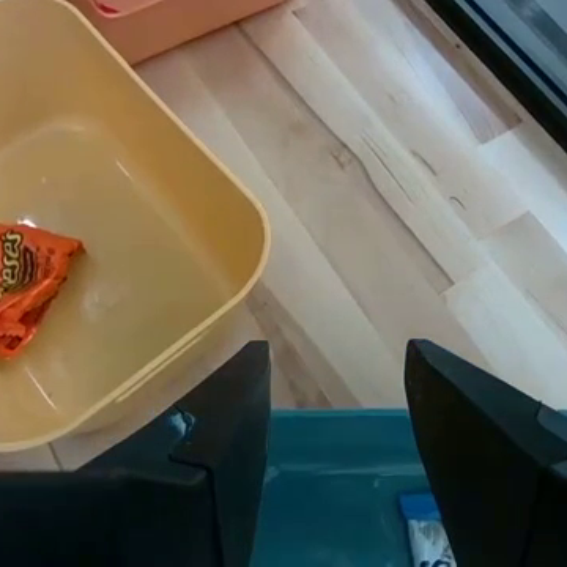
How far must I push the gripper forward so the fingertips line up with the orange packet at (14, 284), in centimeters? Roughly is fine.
Estimated 15 cm.
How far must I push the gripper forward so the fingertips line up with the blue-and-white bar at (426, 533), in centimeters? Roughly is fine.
Estimated 9 cm.
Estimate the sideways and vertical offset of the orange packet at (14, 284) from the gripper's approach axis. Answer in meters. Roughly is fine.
The in-plane displacement from the gripper axis to the orange packet at (14, 284) amounts to 0.16 m to the left and 0.04 m down.
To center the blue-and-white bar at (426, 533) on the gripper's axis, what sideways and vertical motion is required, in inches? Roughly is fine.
Move 2 in to the right and 6 in down.
